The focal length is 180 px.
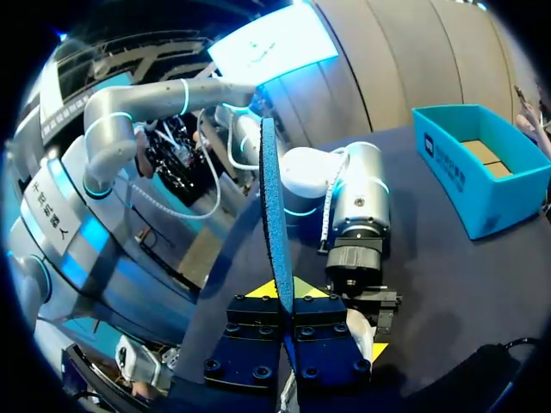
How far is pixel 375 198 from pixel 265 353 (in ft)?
0.842

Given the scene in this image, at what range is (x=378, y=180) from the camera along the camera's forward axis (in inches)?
10.71

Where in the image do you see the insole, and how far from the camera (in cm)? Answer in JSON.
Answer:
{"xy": [274, 216], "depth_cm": 8.2}

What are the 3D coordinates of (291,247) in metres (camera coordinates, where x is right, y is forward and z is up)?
(0.009, 0.417, -0.083)

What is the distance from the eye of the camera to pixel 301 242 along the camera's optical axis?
41.4 centimetres

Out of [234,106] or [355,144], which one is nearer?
[355,144]

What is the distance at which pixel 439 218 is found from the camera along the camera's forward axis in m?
0.278

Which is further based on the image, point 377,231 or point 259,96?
point 259,96

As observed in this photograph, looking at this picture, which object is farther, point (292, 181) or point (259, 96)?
point (259, 96)

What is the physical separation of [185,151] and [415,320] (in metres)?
1.254

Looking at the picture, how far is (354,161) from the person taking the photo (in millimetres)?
302

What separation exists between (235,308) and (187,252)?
2530mm

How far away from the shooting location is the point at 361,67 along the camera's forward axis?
46.55 inches

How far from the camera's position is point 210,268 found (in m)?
1.719

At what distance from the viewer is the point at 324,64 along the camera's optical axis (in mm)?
1216

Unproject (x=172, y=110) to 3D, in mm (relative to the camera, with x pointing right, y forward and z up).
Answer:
(-276, 320, 243)

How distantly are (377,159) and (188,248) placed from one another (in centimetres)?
249.2

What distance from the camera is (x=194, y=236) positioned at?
7.543 ft
